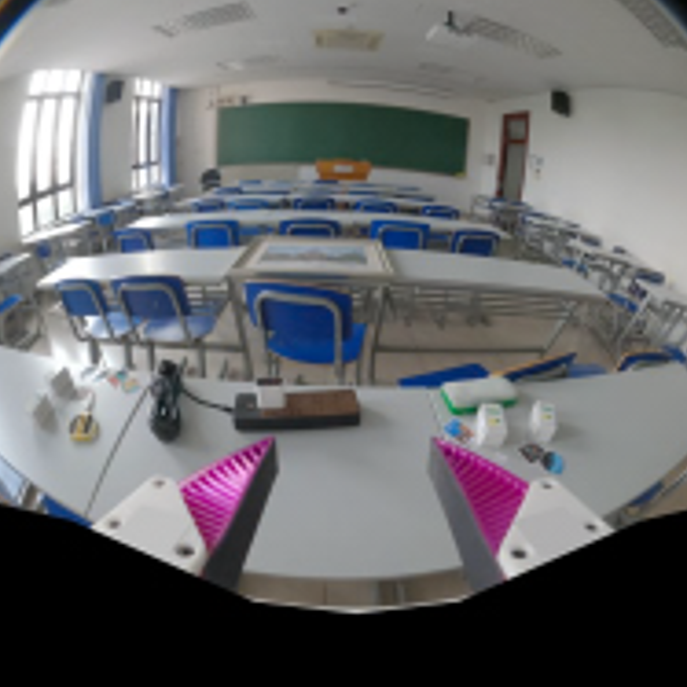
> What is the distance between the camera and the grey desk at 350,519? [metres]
Close to 0.408 metres.
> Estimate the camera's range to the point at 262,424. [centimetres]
Somewhere near 53.3 centimetres.
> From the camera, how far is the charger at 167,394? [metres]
About 0.532 metres from the camera.
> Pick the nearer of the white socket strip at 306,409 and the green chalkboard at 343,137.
That would be the white socket strip.
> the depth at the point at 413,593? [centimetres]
Maybe 76.5 centimetres.
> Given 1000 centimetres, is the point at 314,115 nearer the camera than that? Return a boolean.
true
